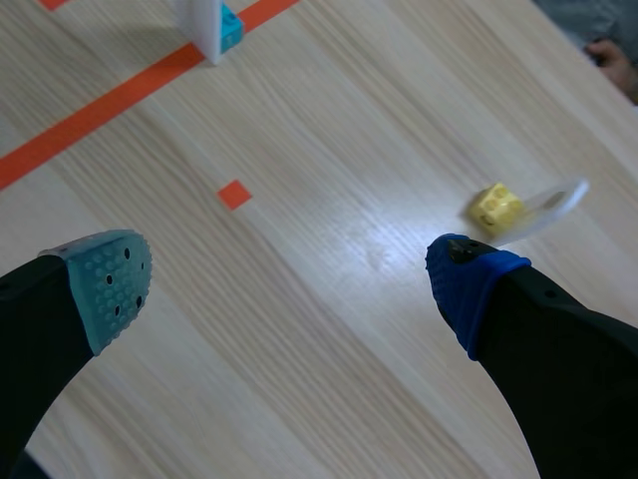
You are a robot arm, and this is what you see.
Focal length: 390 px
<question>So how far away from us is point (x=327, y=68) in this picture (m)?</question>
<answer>0.355</answer>
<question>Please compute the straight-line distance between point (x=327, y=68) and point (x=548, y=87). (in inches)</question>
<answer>9.6</answer>
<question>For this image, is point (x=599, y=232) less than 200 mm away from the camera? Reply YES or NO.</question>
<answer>NO</answer>
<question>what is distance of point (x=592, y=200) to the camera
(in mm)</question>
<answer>391</answer>
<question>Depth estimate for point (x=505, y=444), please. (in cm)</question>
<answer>31.2</answer>
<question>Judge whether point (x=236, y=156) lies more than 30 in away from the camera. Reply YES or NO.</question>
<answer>NO</answer>
